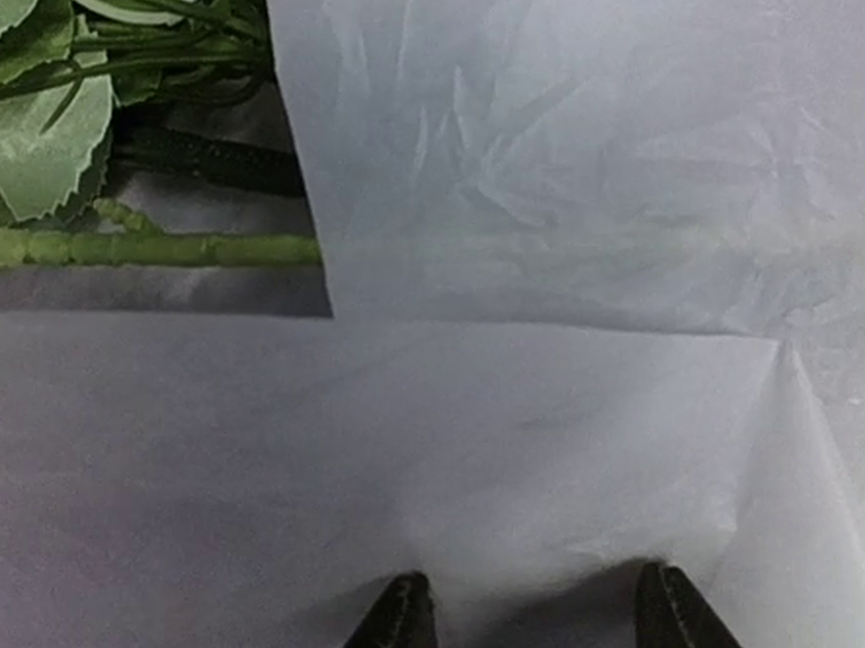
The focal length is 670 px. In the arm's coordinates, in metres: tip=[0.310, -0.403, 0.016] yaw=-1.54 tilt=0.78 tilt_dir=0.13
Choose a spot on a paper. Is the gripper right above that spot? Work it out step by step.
Paper: pixel (223, 479)
Going straight down, the gripper lands at: (537, 601)
Gap right in the image: about -0.049 m
Gap up in the image: about 0.018 m
Image right, in the arm's axes = (cos(yaw), sin(yaw)) = (cos(-1.54), sin(-1.54)) = (0.031, -1.000)
Image up, in the arm's axes = (-sin(yaw), cos(yaw)) = (1.000, 0.031)
Move = gap right * image right + gap up * image up = -0.049 * (0.031, -1.000) + 0.018 * (1.000, 0.031) = (0.016, 0.050) m
Target = tip + move = (0.310, -0.403) + (0.016, 0.050) = (0.326, -0.353) m
Distance to move = sqrt(0.016^2 + 0.050^2) = 0.052 m
Lined up (within 0.02 m)? 0.052 >= 0.02, so no
